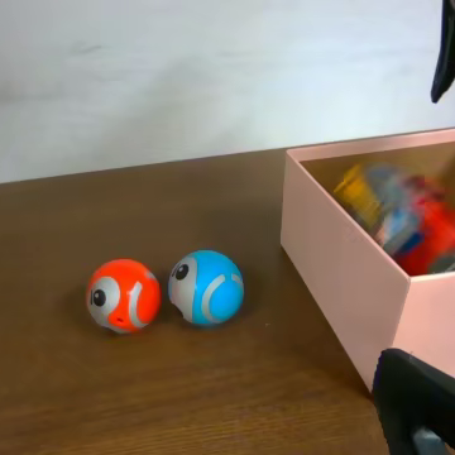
To be in line with the orange face ball at 124,285, the fingertips should slide 1.7 in left.
The side offset from the fingertips to the blue face ball at 205,282 works out to 0.6 in right.
The fingertips would draw level with the orange face ball at 124,285 after a forward move of 7.3 in.
